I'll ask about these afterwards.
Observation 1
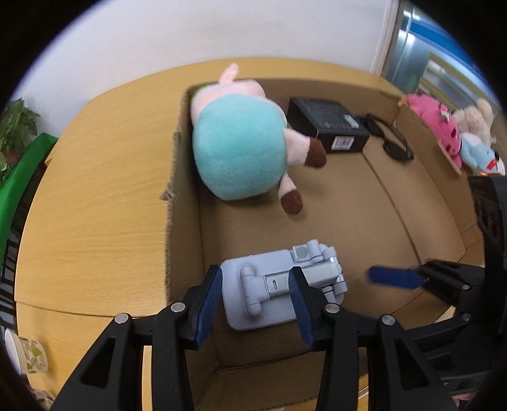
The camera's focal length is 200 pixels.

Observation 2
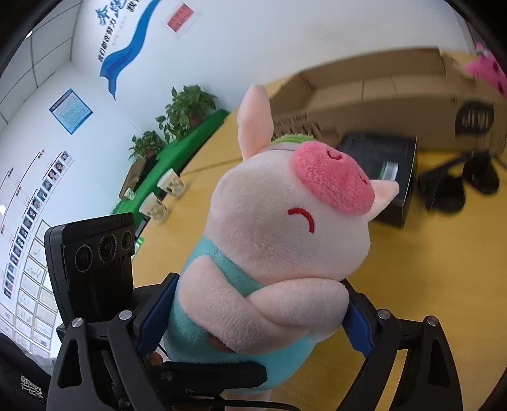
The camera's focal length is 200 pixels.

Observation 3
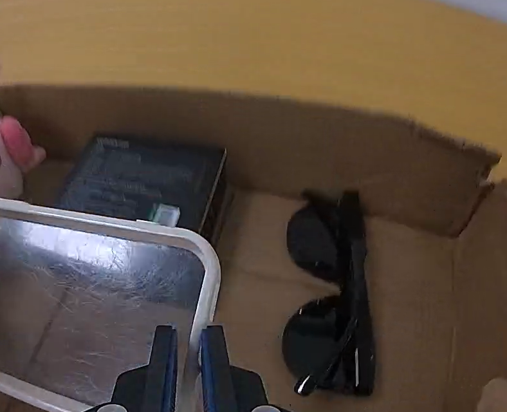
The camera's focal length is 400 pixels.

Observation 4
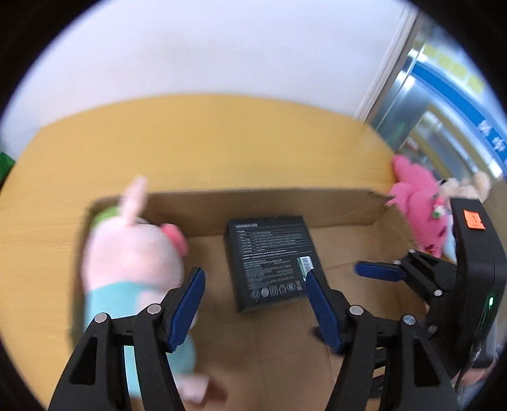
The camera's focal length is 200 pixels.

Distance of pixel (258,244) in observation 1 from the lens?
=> 19.1 cm
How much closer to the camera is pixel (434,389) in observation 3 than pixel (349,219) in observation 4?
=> 7.9 cm
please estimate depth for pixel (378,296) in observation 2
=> 11.7 cm
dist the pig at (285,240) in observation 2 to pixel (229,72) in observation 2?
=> 127.0 cm
